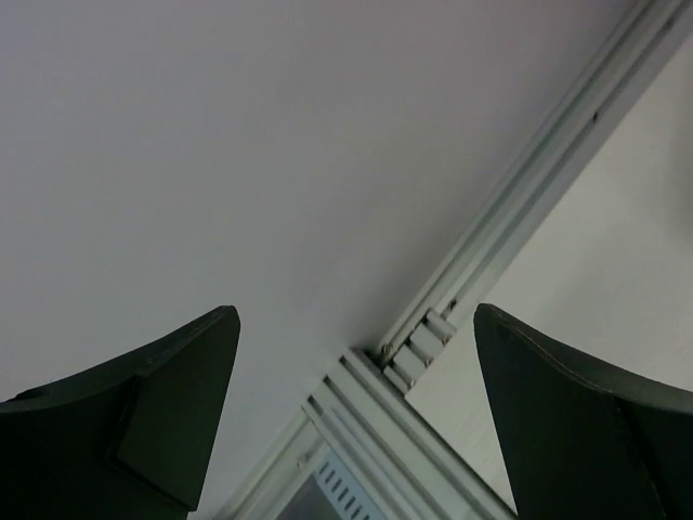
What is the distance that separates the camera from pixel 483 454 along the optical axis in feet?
1.228

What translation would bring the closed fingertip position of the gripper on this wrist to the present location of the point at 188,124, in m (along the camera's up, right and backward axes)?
(0.090, -0.085, -0.068)

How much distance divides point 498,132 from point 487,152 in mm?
21

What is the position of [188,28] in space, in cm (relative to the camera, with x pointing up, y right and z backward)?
(10.7, -7.5, -19.3)

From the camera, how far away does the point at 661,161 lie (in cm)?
36.0

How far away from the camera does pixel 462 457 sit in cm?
38.3

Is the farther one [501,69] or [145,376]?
[501,69]

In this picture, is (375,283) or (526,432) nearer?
(526,432)

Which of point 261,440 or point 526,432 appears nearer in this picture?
point 526,432

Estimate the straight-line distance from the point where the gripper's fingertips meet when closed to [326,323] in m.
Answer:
0.267

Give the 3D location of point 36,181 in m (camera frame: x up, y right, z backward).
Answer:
(0.035, -0.141, -0.187)

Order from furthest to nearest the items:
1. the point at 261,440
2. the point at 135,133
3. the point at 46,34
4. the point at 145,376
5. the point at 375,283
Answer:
the point at 261,440, the point at 375,283, the point at 135,133, the point at 46,34, the point at 145,376

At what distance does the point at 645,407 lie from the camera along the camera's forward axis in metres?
0.060

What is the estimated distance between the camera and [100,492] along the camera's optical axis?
73 mm

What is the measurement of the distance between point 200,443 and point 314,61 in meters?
0.212

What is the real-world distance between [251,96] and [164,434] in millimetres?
190

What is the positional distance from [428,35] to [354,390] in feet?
1.121

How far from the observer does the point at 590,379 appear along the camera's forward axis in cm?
8.0

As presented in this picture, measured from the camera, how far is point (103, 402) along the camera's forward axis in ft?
0.236

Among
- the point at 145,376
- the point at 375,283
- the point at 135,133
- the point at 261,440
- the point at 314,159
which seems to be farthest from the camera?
the point at 261,440

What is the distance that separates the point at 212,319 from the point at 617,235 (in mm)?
362

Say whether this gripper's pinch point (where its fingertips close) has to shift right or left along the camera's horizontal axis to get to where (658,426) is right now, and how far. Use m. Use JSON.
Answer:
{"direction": "right", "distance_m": 0.041}

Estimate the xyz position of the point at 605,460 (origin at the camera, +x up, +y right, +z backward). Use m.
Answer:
(-0.033, 0.042, -0.070)

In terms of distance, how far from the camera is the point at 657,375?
32.4 centimetres

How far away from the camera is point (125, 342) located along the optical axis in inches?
10.45

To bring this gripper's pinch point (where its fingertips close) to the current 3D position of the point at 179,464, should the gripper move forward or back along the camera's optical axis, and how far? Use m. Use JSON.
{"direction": "back", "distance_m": 0.048}

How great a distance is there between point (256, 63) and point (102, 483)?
0.682 feet
